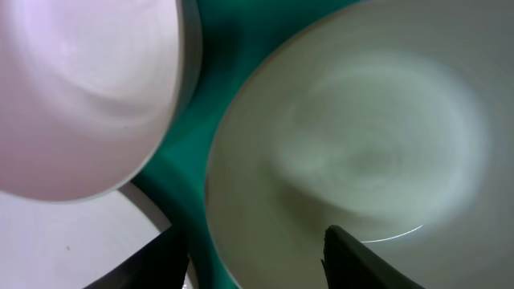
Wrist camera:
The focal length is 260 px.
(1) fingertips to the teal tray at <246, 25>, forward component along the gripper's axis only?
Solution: 2.0 inches
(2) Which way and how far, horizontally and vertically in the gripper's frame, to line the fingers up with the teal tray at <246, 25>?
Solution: left: 0.1 inches; up: 2.8 inches
